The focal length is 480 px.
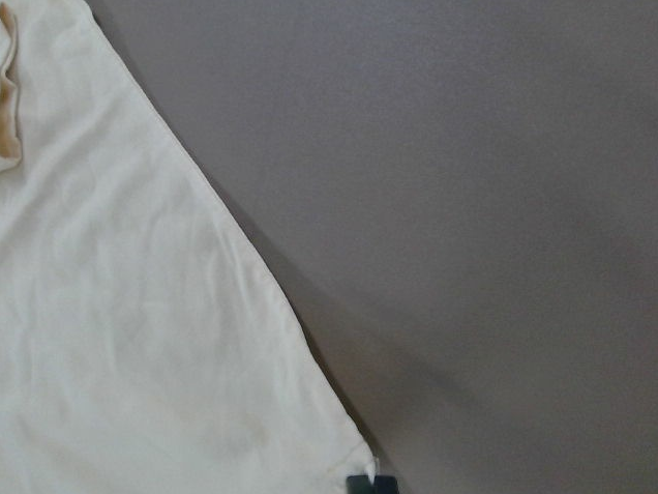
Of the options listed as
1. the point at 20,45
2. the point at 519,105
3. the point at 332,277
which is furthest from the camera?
the point at 20,45

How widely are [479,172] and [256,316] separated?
0.344 feet

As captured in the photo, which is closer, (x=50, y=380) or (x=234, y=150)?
(x=234, y=150)

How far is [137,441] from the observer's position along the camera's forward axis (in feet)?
0.703

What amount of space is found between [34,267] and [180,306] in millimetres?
87

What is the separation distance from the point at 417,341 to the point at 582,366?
0.182ft

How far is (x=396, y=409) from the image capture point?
7.08 inches

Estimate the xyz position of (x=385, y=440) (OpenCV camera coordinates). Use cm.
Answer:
(2.1, 7.3, 18.1)

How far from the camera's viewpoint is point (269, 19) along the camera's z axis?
20.7 cm

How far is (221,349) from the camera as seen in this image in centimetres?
20.3

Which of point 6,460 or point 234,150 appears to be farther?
point 6,460

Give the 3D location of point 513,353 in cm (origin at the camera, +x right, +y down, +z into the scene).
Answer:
(6.5, 3.7, 16.7)

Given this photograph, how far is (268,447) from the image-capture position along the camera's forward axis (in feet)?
0.633

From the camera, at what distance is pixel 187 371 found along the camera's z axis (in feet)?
0.681

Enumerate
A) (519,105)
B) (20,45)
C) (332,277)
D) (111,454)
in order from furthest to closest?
(20,45)
(111,454)
(332,277)
(519,105)

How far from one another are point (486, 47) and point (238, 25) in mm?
108

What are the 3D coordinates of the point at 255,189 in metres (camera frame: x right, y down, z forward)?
(-0.032, -0.025, 0.205)

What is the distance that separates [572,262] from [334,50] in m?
0.123

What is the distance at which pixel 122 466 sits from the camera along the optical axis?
21.7 centimetres

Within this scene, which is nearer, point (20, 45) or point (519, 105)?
point (519, 105)

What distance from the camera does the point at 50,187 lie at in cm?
23.9

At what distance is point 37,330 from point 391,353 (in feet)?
0.577

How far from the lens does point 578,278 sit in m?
0.162
